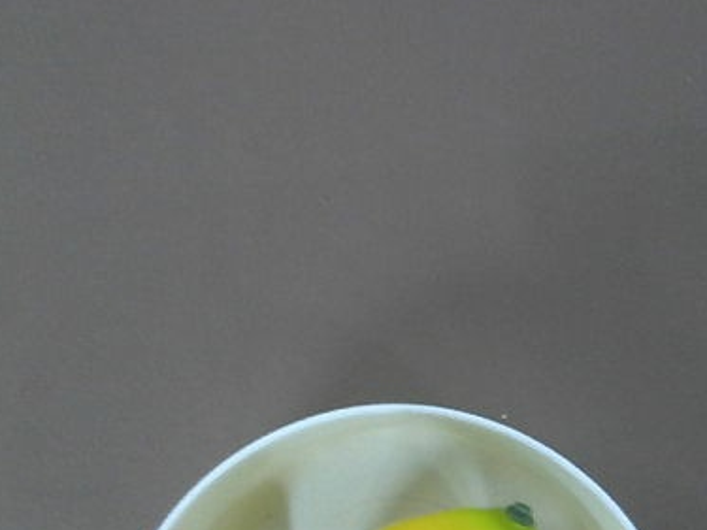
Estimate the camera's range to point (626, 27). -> approx. 0.219 m
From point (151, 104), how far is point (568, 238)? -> approx. 0.111 m
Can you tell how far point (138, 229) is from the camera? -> approx. 0.228 m
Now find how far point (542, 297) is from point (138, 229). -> approx. 0.104 m
